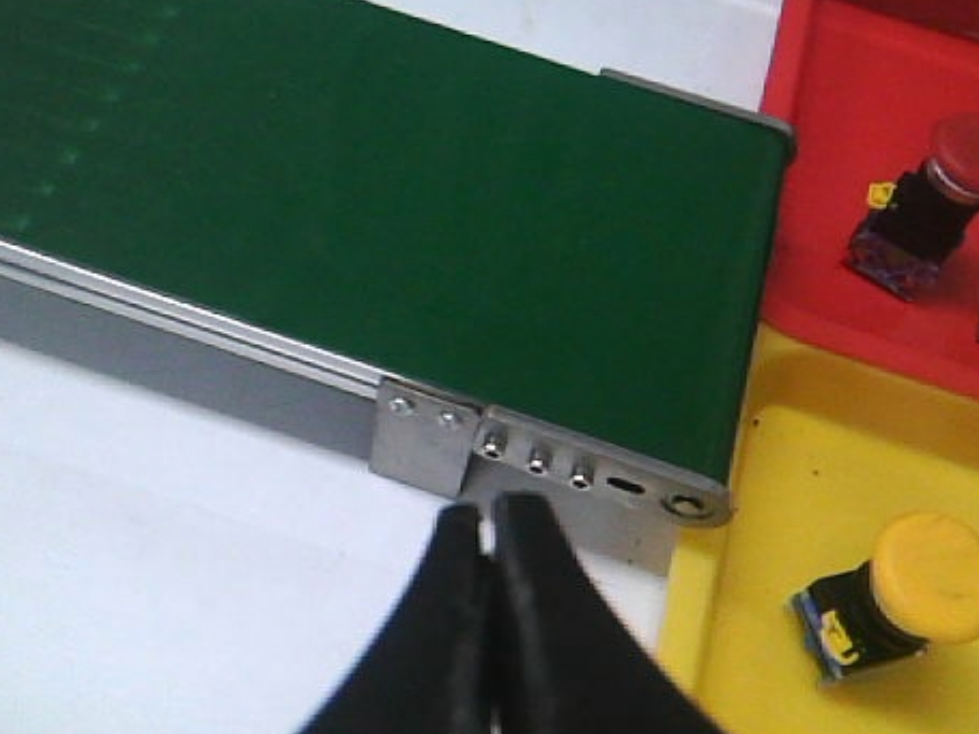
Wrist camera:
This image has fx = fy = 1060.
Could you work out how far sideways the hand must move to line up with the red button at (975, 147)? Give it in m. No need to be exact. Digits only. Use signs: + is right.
0.18
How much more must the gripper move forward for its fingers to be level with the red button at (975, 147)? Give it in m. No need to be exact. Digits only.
0.29
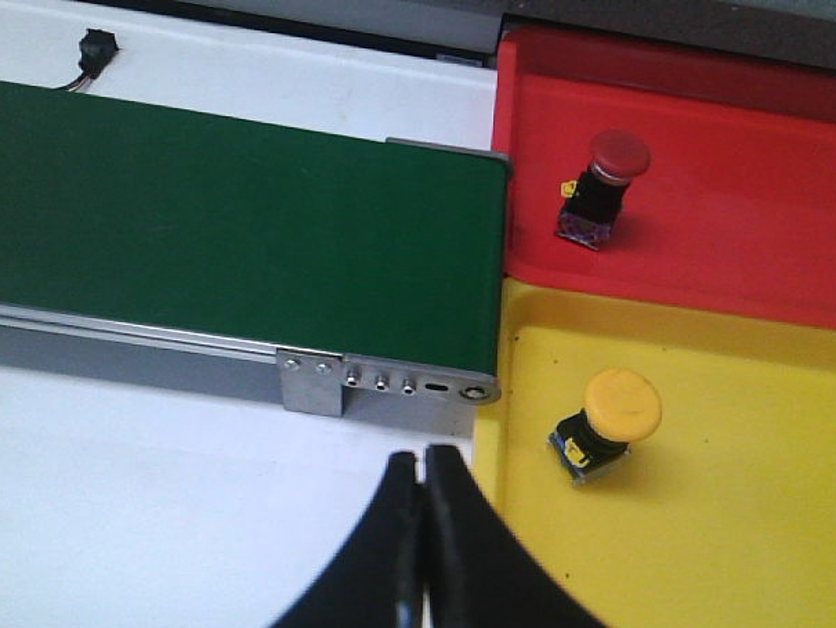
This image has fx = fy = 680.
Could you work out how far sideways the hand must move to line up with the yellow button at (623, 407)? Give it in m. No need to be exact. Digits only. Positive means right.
0.09
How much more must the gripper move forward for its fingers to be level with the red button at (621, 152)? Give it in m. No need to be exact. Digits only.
0.32
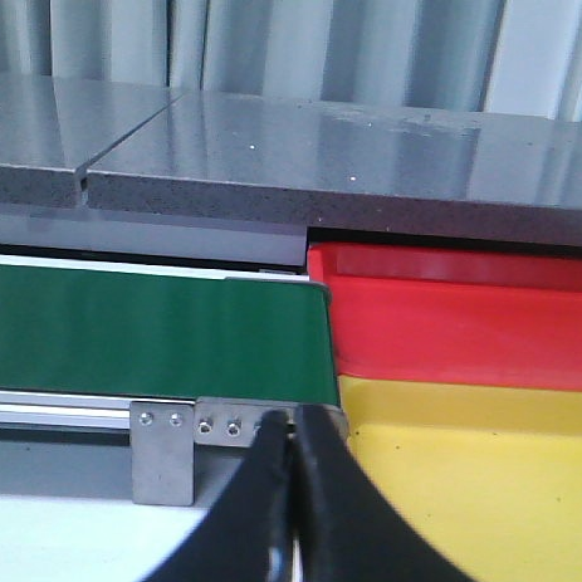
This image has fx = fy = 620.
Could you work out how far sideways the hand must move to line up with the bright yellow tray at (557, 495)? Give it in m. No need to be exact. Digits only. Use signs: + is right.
0.15
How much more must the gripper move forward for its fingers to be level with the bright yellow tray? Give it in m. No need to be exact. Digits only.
0.21
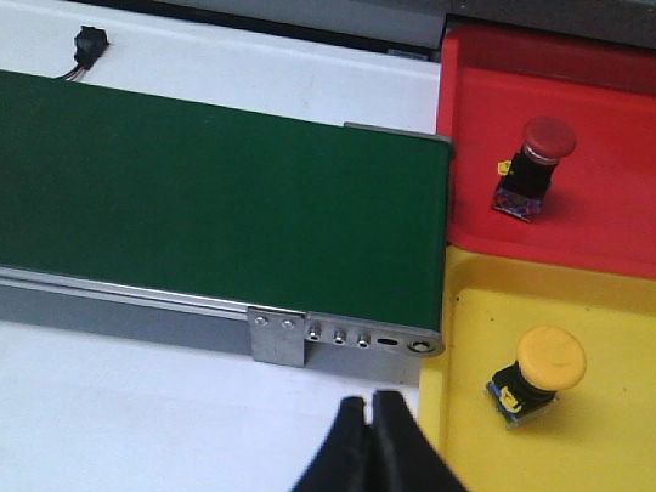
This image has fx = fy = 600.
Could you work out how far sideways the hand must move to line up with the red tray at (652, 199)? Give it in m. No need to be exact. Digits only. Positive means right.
0.23
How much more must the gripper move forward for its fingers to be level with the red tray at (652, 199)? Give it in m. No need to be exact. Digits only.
0.39
